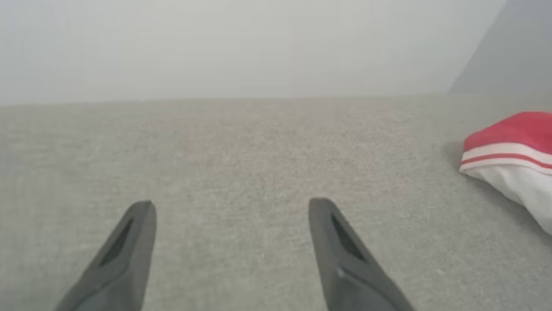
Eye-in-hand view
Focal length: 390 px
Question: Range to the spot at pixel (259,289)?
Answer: The depth is 192 millimetres.

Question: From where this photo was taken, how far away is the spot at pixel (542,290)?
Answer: That's 235 millimetres.

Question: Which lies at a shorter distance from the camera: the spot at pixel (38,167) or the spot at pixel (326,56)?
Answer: Should be the spot at pixel (38,167).

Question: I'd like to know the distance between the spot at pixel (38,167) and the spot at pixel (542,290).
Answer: The distance is about 305 millimetres.

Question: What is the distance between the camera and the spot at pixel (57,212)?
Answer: Roughly 198 millimetres from the viewpoint.

